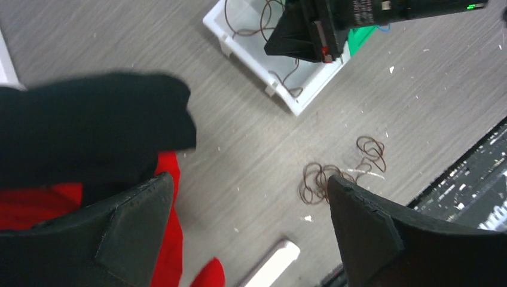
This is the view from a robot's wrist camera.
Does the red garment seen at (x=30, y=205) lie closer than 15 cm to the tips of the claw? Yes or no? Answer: No
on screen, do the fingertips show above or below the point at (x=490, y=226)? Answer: Above
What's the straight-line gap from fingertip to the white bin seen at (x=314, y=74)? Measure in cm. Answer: 27.4 cm
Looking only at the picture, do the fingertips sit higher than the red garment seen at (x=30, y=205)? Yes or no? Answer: Yes
